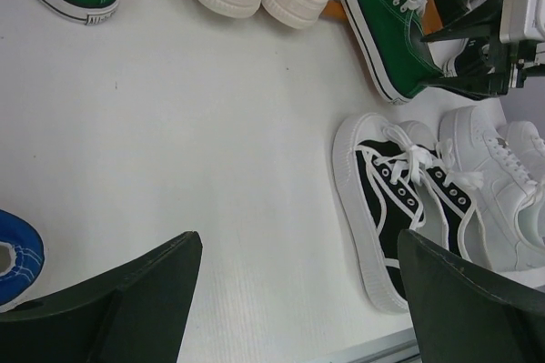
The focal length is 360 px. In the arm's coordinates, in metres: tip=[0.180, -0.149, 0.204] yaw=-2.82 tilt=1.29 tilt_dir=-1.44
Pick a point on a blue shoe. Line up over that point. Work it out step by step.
Blue shoe: at (21, 243)
Going straight down, the gripper lands at: (175, 285)
Error right in the picture ≈ -0.106 m
Error up in the picture ≈ 0.010 m
Picture right, in the arm's axes = (cos(yaw), sin(yaw)) = (cos(-2.82), sin(-2.82)) = (-0.949, -0.316)
Picture up, in the arm's axes = (-sin(yaw), cos(yaw)) = (0.316, -0.949)
Move = error right × picture right + error up × picture up = -0.106 × (-0.949, -0.316) + 0.010 × (0.316, -0.949) = (0.104, 0.024) m
Target = tip + move = (0.180, -0.149) + (0.104, 0.024) = (0.284, -0.125) m
Length of the move = √(0.104² + 0.024²) = 0.107 m
Already lined up (within 0.02 m)? 0.107 ≥ 0.02, so no
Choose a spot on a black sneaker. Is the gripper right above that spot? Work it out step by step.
Black sneaker: at (375, 153)
Going straight down, the gripper lands at: (175, 285)
Error right in the picture ≈ 0.200 m
Error up in the picture ≈ 0.161 m
Picture right, in the arm's axes = (cos(yaw), sin(yaw)) = (cos(-2.82), sin(-2.82)) = (-0.949, -0.316)
Picture up, in the arm's axes = (-sin(yaw), cos(yaw)) = (0.316, -0.949)
Move = error right × picture right + error up × picture up = 0.200 × (-0.949, -0.316) + 0.161 × (0.316, -0.949) = (-0.139, -0.216) m
Target = tip + move = (0.180, -0.149) + (-0.139, -0.216) = (0.041, -0.365) m
Length of the move = √((-0.139)² + (-0.216)²) = 0.257 m
Lined up (within 0.02 m)? 0.257 ≥ 0.02, so no
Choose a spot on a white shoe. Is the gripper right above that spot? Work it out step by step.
White shoe: at (510, 198)
Going straight down, the gripper lands at: (175, 285)
Error right in the picture ≈ 0.415 m
Error up in the picture ≈ 0.135 m
Picture right, in the arm's axes = (cos(yaw), sin(yaw)) = (cos(-2.82), sin(-2.82)) = (-0.949, -0.316)
Picture up, in the arm's axes = (-sin(yaw), cos(yaw)) = (0.316, -0.949)
Move = error right × picture right + error up × picture up = 0.415 × (-0.949, -0.316) + 0.135 × (0.316, -0.949) = (-0.351, -0.259) m
Target = tip + move = (0.180, -0.149) + (-0.351, -0.259) = (-0.171, -0.408) m
Length of the move = √((-0.351)² + (-0.259)²) = 0.436 m
Lined up (within 0.02 m)? 0.436 ≥ 0.02, so no
